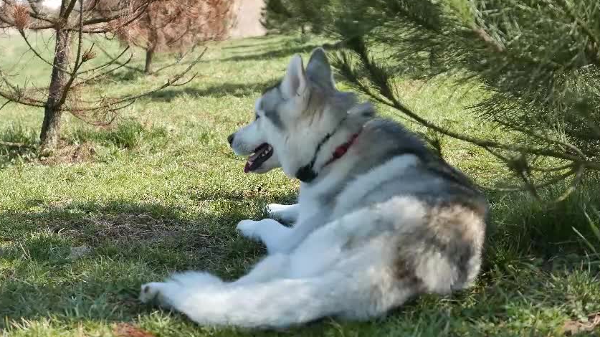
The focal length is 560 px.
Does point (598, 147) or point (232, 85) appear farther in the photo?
point (232, 85)

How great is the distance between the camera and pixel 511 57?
94.4 inches

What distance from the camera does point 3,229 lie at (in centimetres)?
415

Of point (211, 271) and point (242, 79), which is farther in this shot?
point (242, 79)

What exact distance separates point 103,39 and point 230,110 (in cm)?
324

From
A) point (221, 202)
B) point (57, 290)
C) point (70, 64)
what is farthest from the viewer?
point (70, 64)

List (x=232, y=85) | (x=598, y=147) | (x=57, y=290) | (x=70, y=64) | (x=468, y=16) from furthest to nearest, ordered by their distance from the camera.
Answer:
(x=232, y=85) > (x=70, y=64) > (x=598, y=147) > (x=57, y=290) > (x=468, y=16)

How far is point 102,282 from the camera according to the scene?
308 cm

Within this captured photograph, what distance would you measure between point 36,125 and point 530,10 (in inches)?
383

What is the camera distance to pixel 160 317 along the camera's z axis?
2.64 metres

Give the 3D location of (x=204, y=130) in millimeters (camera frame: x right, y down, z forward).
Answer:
(-1412, -568, 8252)

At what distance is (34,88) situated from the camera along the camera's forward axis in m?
7.27

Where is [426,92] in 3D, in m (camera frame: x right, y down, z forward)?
(2.24, -1.36, 9.91)

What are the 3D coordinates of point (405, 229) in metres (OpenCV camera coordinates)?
(0.50, 0.29, 2.63)

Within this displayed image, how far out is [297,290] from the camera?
2.40 metres

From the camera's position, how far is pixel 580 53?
2.33 m

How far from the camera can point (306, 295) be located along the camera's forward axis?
2.38m

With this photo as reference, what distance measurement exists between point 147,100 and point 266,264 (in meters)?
10.6

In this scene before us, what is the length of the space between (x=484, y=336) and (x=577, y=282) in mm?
626

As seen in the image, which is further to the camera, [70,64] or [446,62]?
[70,64]

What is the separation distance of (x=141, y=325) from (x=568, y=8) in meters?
2.28

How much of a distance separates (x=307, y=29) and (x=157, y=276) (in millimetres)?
1607

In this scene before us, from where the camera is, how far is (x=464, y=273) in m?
2.77
